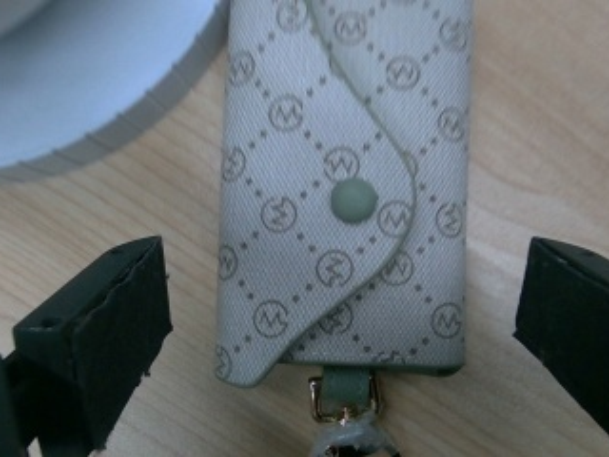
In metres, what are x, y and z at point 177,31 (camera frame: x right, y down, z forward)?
(-0.035, -0.054, 0.113)

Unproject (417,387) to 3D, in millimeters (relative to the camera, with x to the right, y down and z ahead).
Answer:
(32, 46, 118)

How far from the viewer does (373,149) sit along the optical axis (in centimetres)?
9.6

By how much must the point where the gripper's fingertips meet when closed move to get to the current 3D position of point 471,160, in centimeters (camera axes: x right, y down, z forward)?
(4.0, -2.8, 0.9)

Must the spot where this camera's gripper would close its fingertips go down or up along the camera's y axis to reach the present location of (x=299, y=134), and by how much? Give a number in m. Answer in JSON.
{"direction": "up", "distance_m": 0.031}

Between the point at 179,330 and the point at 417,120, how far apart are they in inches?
3.48

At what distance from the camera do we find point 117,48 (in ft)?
0.374

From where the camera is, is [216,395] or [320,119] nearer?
[320,119]

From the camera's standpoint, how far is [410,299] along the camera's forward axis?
99mm

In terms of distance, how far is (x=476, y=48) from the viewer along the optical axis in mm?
124

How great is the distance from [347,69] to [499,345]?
0.088m

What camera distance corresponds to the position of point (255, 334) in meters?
0.096

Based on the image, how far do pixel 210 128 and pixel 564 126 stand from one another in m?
0.105

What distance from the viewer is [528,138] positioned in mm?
121

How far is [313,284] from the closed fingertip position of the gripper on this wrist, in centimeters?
1.9

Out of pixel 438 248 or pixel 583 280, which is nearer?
pixel 583 280

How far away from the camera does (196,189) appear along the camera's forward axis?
12.4 centimetres

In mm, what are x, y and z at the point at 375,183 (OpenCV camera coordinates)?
(16, -10, 96)

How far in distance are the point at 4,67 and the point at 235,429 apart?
122 mm

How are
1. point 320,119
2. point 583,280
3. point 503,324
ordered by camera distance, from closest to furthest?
point 583,280 < point 320,119 < point 503,324

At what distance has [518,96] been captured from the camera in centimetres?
12.2

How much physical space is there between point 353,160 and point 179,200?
0.185ft

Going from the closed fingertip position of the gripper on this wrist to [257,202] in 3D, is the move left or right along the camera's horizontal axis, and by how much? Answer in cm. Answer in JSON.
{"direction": "left", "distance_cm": 2.0}

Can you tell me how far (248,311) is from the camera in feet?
0.317

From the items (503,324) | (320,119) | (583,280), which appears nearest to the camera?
(583,280)

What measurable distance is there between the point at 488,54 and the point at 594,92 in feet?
0.109
